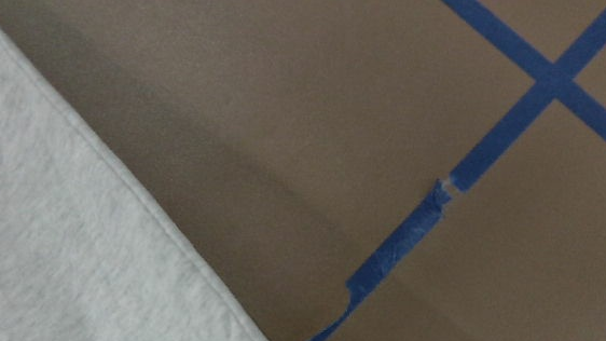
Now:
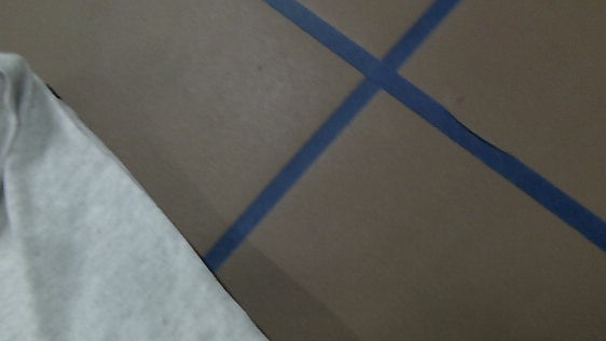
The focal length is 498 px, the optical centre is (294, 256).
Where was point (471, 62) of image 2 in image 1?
out of view
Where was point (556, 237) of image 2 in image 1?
out of view
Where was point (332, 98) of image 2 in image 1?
out of view
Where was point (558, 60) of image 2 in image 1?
out of view
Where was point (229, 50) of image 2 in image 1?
out of view
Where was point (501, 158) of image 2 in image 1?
out of view
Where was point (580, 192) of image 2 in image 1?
out of view
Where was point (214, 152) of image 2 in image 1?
out of view
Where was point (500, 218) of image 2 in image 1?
out of view
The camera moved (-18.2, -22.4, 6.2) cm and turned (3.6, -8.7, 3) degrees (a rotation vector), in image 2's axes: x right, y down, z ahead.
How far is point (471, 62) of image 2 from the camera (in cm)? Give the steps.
In image 1: out of view, so can't triangulate
Estimated depth ≈ 22.0 cm
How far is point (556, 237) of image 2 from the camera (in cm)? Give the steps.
In image 1: out of view, so can't triangulate
Estimated depth ≈ 20.1 cm
